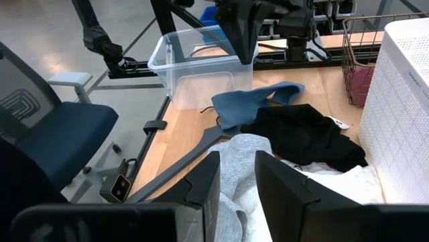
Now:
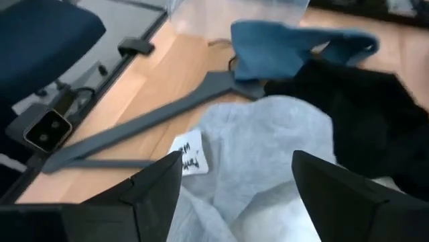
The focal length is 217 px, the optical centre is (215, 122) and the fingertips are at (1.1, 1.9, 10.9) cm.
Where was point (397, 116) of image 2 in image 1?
[316, 127]
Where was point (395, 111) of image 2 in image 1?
[314, 124]
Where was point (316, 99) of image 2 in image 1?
[269, 130]
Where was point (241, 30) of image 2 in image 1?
[218, 100]
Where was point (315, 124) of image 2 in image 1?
[258, 142]
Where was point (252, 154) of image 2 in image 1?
[232, 163]
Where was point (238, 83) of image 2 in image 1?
[225, 131]
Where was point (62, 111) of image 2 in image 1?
[124, 175]
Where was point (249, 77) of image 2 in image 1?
[230, 126]
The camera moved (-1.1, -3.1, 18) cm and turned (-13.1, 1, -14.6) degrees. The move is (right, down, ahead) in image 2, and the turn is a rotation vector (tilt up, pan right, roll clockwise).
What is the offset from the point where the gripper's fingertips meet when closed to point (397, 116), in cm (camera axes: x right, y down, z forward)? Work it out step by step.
Match in image 1: (316, 127)
Lens distortion: small
With the camera's turn undone = (316, 127) rotated by (13.1, -1, 14.6) degrees = (314, 103)
Shift in x = 314 - 397 = -83 px
Pixels from centre = 314 - 215 = 99 px
Depth = (focal length · move right - pixels from centre · move ahead) / shift = (217 · (-1.1) - 99 · 18) / (-83) = (-238.7 - 1782) / (-83) = -2020.7 / (-83) = 24.3 cm
Right of the camera ≈ 20.7 cm
Down from the camera ≈ -0.7 cm
Offset = (right, down, depth) - fingertips = (20.7, -0.7, 24.3) - (1.1, 1.9, 10.9) = (19.6, -2.6, 13.4) cm
Would closing now pinch that exact spot? no
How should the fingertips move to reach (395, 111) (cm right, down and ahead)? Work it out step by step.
Match in image 1: (314, 124)
Lens distortion: small
With the camera's turn undone = (314, 124) rotated by (13.1, -1, 14.6) degrees = (313, 99)
Shift in x = 313 - 395 = -82 px
Pixels from centre = 313 - 215 = 98 px
Depth = (focal length · move right - pixels from centre · move ahead) / shift = (217 · (-1.1) - 98 · 18) / (-82) = (-238.7 - 1764) / (-82) = -2002.7 / (-82) = 24.4 cm
Right of the camera ≈ 20.5 cm
Down from the camera ≈ -1.3 cm
Offset = (right, down, depth) - fingertips = (20.5, -1.3, 24.4) - (1.1, 1.9, 10.9) = (19.4, -3.2, 13.5) cm
Would closing now pinch that exact spot? no
